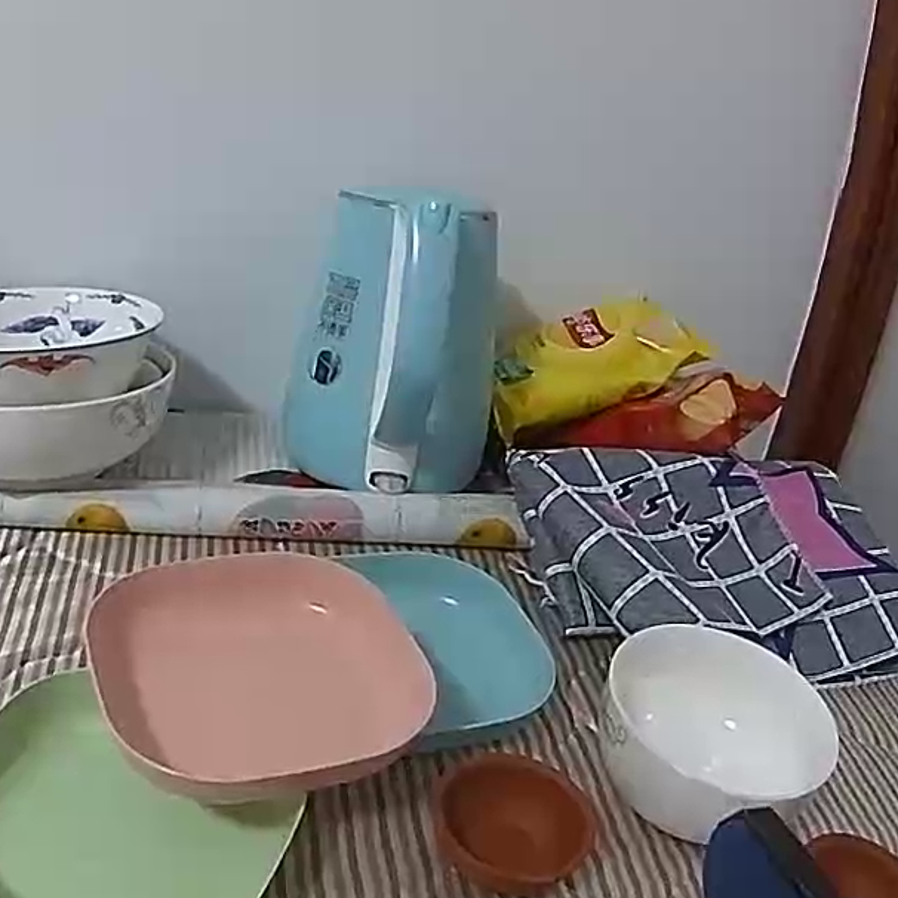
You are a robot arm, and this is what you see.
Which way the pink plate seen at (261,674) moves to reach the blue plate seen at (469,645), left or right in the image: right.
To reach the blue kettle, the green plate seen at (105,830) would have to move horizontally in the image, toward the right.
Horizontally in the image, the checked cloth seen at (713,546) is, relative to the green plate seen at (105,830), to the right.
The pink plate seen at (261,674) lies, in relation to the white bowl seen at (720,726), on the left side of it in the image.
Vertical direction in the photo, the white bowl seen at (720,726) to the blue kettle: up.
Judged by distance to the camera, the blue kettle versus the green plate seen at (105,830) is farther.
the on-screen vertical direction for getting the blue kettle to the blue plate seen at (469,645) is down
